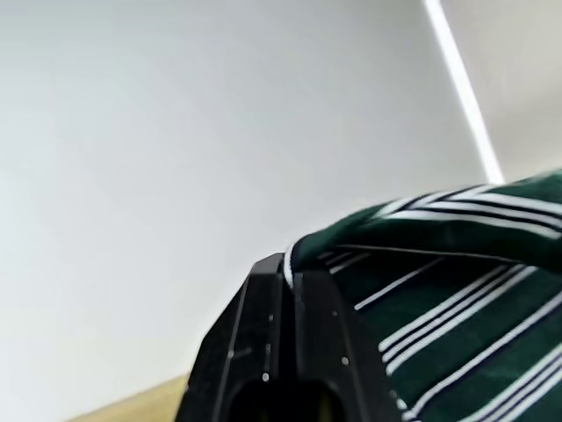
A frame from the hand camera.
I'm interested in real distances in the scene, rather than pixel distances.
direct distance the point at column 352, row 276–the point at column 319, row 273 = 2 centimeters
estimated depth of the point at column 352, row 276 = 9 centimeters
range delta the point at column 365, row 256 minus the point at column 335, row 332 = 3 centimeters
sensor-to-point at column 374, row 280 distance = 9 centimeters
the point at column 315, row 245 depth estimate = 9 centimeters
